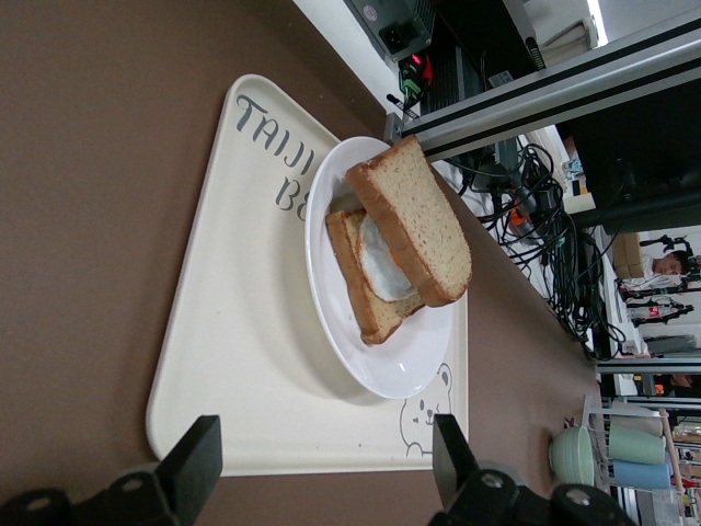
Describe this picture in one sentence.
A robot's gripper is over a brown table where a sandwich of bread slices with a white filling sits on a white plate on a cream tray, with tangled cables and other clutter in the background.
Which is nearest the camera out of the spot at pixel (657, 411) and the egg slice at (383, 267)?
the egg slice at (383, 267)
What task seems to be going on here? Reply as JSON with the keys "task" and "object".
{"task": "assembling a sandwich", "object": "bread slices"}
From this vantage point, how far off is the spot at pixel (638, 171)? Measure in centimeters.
91.0 cm
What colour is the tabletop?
Brown
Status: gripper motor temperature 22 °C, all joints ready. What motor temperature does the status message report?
22 °C
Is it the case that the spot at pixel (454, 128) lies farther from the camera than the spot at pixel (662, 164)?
no
